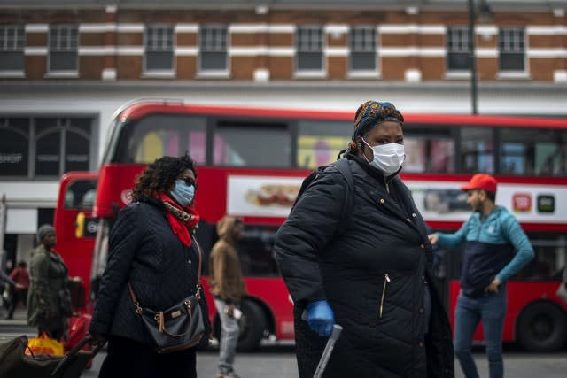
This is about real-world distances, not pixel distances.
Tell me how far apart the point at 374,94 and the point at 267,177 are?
1249cm

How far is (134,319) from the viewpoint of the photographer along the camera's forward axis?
4211 millimetres

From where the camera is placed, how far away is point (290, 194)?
12125 mm

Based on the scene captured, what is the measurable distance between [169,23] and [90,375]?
706 inches

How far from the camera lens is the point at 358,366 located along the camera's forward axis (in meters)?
3.29

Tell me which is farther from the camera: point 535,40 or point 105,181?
point 535,40

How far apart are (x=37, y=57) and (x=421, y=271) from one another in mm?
20304

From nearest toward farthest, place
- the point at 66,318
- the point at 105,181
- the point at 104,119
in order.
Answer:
the point at 66,318 < the point at 105,181 < the point at 104,119

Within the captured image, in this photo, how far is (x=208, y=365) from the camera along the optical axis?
9.93 m

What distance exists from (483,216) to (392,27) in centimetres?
1886

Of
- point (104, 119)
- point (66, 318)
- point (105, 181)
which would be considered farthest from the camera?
point (104, 119)

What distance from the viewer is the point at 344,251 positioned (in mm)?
3375

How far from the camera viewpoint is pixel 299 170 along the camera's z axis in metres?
12.3

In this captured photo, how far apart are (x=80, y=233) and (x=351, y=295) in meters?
9.90

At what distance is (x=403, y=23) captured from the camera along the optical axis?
80.5ft

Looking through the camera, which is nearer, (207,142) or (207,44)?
(207,142)

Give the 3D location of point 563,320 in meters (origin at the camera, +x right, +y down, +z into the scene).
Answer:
(4.53, 2.13, 12.30)

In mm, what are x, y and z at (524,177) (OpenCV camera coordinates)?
(3973, -190, 12484)

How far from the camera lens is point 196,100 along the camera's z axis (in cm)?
2403

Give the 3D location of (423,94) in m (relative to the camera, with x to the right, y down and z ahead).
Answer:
(4.39, -2.98, 23.88)

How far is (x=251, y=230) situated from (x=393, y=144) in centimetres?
883

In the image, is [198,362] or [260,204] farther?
[260,204]

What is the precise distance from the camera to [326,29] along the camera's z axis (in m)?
24.6
